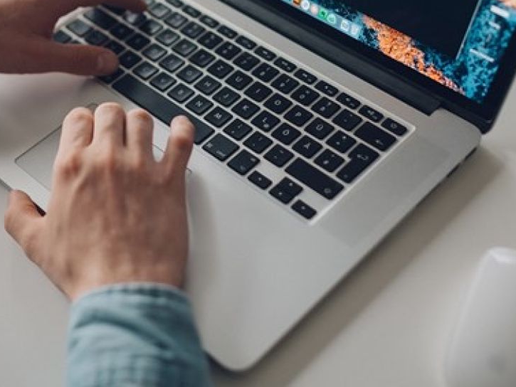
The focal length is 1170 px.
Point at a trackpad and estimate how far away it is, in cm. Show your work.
Location: (47, 156)
Edge pixels: (16, 160), (190, 170)
Apparent size = sqrt((190 - 16)^2 + (170 - 160)^2) = 174 px
Real size: about 12.9 cm
Distance from the camera = focal length * real size / apparent size = 1170 * 12.9 / 174 = 86.7 cm
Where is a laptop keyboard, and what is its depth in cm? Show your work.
Location: (241, 99)
Edge pixels: (85, 12), (369, 168)
Apparent size = sqrt((369 - 85)^2 + (168 - 12)^2) = 324 px
Real size: about 24.3 cm
Distance from the camera = focal length * real size / apparent size = 1170 * 24.3 / 324 = 87.8 cm
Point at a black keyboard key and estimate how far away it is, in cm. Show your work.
Location: (159, 104)
Edge pixels: (117, 80), (211, 134)
Apparent size = sqrt((211 - 117)^2 + (134 - 80)^2) = 108 px
Real size: about 8.2 cm
Distance from the camera = focal length * real size / apparent size = 1170 * 8.2 / 108 = 88.8 cm
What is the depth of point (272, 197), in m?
0.822
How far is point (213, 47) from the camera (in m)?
0.918
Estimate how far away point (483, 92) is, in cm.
83.0
